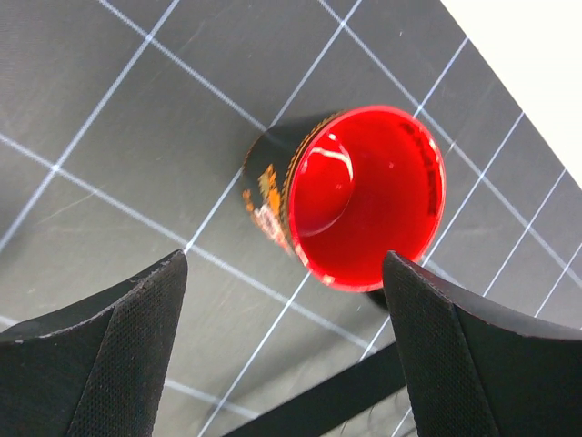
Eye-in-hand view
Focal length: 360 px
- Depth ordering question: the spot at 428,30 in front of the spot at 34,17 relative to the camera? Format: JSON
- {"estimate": false}
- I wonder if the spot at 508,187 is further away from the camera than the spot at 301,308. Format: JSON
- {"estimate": true}
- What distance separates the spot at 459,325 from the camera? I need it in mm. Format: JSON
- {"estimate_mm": 86}
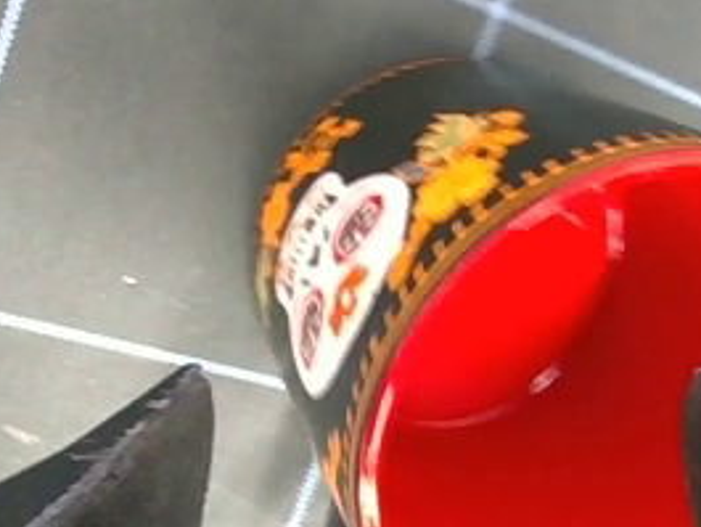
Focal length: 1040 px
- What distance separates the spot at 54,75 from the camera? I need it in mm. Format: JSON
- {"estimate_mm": 237}
